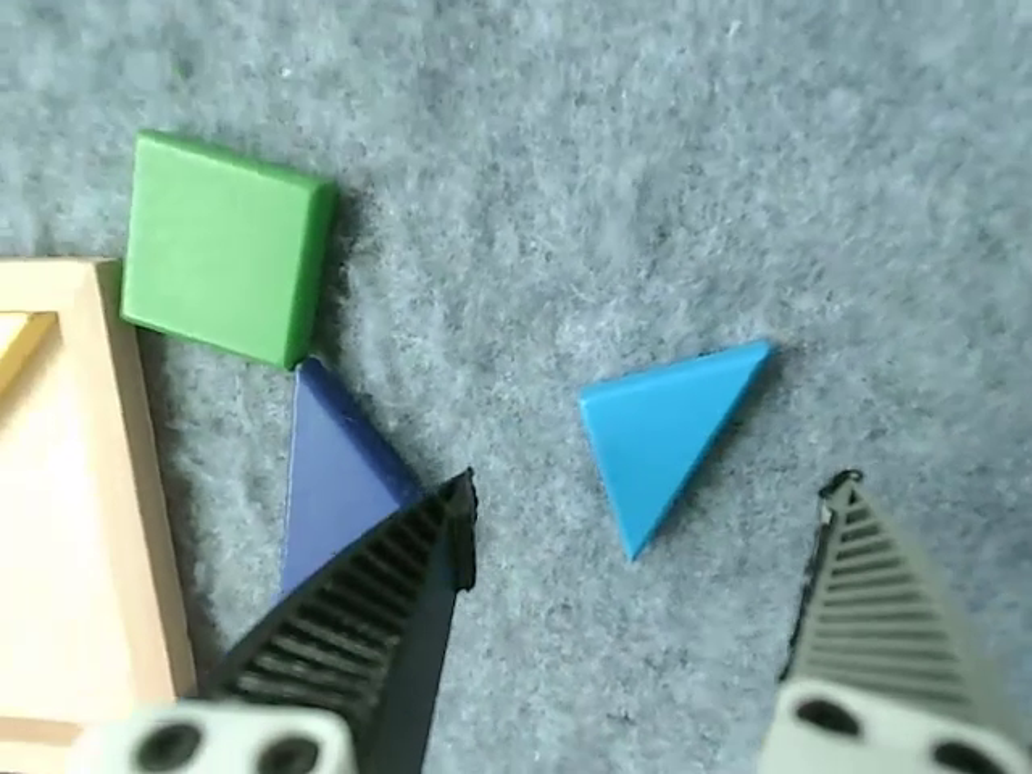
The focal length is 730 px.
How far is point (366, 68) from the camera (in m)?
0.125
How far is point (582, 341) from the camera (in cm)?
13.4
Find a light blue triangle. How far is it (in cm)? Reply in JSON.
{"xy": [661, 432], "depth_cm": 12.8}
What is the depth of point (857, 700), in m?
0.073
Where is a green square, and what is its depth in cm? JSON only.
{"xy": [228, 245], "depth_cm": 12.8}
